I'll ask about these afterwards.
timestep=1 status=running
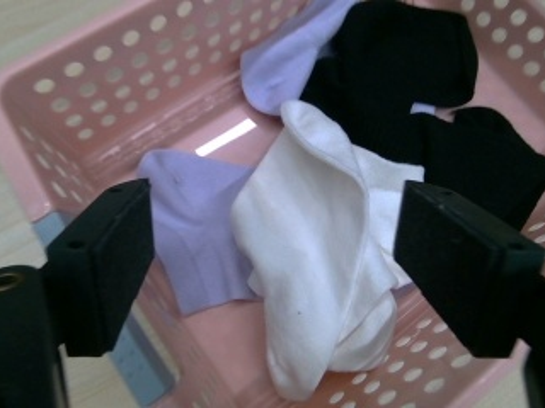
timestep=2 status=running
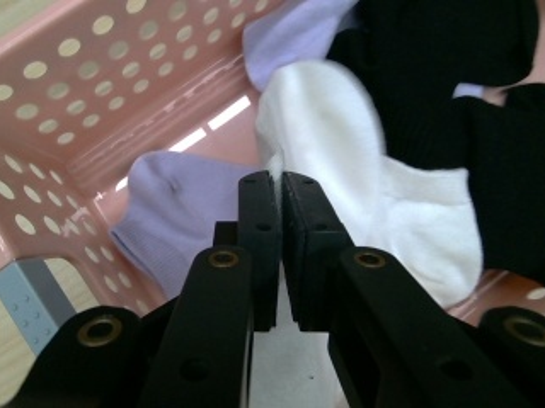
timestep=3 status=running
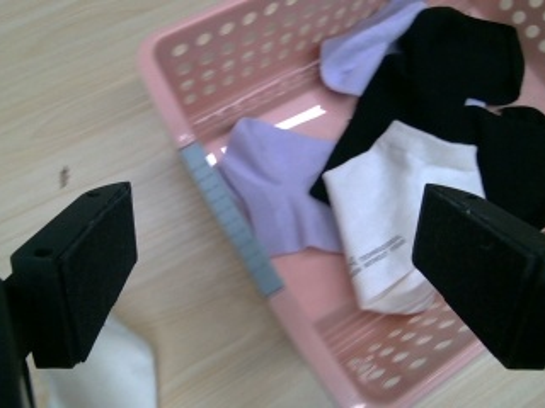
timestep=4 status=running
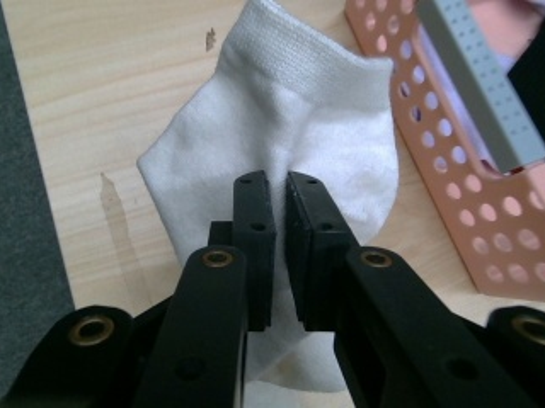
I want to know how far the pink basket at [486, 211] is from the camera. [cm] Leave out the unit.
18.3

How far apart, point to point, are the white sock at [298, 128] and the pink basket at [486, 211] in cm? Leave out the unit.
11.7

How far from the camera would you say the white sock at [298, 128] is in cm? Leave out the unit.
11.8

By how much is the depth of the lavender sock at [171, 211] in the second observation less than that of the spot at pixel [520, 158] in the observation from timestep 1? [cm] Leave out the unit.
4.3

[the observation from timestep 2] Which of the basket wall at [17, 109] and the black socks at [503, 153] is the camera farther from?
black socks

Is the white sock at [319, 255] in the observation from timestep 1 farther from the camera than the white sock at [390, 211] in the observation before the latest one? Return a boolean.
false

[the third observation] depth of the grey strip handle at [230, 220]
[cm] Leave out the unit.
16.4

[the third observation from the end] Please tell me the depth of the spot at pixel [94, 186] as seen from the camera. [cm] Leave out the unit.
19.0

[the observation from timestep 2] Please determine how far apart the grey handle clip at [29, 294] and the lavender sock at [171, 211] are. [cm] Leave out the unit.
8.3

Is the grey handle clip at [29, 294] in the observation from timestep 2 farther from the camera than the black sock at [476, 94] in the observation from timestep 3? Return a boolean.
false

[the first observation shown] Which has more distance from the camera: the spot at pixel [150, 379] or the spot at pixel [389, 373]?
spot at pixel [389, 373]

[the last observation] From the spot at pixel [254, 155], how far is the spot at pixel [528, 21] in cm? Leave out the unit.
23.9

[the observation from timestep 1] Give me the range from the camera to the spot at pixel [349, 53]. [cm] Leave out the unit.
22.5

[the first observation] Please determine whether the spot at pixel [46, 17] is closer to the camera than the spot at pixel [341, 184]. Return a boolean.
false

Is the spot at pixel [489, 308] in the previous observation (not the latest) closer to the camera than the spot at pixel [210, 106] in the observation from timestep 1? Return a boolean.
true

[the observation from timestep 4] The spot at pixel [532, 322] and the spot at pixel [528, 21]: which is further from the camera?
spot at pixel [528, 21]

